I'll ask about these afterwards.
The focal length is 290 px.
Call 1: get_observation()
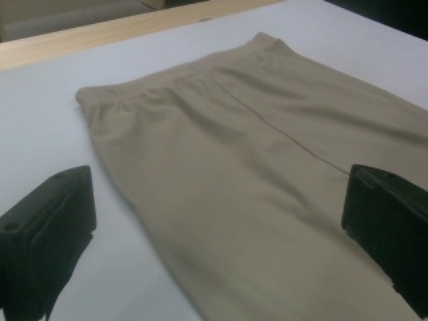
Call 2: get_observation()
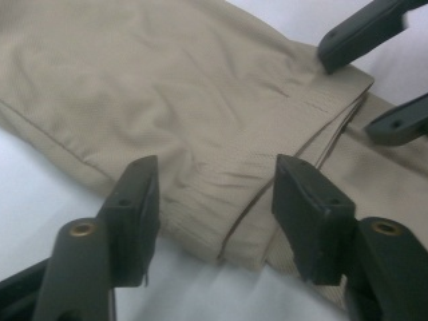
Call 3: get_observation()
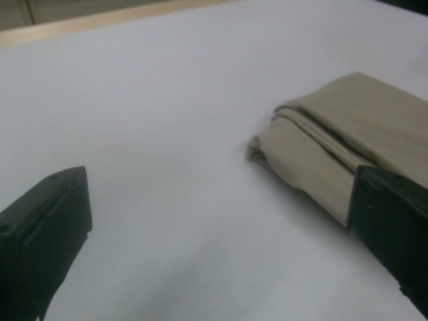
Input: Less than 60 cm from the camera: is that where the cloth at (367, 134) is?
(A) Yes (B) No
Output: (A) Yes
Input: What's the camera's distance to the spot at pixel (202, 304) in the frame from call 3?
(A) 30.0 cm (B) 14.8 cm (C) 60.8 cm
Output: (B) 14.8 cm
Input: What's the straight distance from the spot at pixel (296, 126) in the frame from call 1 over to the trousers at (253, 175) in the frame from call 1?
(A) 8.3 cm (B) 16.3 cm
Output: (A) 8.3 cm
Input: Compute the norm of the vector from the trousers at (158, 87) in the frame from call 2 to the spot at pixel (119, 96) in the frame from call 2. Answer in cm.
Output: 2.3 cm
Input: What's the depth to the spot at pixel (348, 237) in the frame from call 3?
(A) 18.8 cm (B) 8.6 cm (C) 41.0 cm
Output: (A) 18.8 cm
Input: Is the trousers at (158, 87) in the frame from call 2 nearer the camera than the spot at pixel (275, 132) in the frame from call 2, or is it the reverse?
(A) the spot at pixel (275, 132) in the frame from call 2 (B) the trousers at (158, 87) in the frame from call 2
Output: (A) the spot at pixel (275, 132) in the frame from call 2
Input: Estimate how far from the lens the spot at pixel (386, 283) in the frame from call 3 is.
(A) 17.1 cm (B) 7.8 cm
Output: (A) 17.1 cm
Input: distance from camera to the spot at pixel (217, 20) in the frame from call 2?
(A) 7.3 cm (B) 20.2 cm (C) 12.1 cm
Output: (B) 20.2 cm
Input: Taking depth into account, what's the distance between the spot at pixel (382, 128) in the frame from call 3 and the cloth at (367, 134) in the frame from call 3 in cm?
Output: 2.1 cm
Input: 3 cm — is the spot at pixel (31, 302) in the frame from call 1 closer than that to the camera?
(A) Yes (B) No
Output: (B) No
